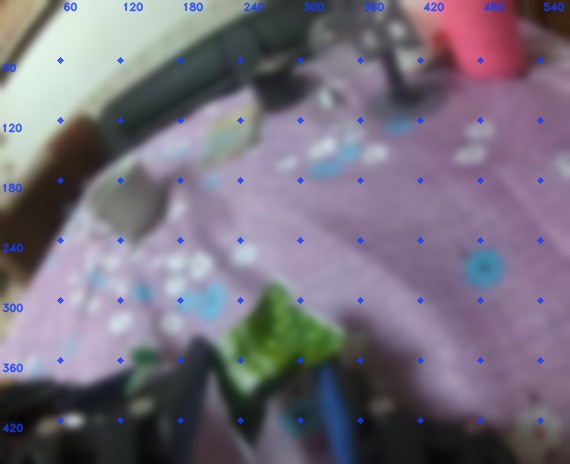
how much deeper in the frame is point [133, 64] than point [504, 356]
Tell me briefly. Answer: My estimate is 130.2 cm.
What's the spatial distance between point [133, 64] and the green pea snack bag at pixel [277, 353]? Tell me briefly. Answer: Roughly 180.2 cm.
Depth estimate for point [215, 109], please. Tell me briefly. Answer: Its depth is about 49.2 cm.
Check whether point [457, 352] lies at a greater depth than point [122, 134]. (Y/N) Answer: N
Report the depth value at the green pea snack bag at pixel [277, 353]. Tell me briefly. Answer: Close to 9.9 cm.
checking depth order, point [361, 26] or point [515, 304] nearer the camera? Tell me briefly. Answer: It looks like point [515, 304] is nearer.
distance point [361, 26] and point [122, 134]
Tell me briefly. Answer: They're about 152.2 cm apart.
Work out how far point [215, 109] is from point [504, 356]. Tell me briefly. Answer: Looks like 50.6 cm.
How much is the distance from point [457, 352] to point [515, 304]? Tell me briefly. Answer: Close to 3.7 cm.
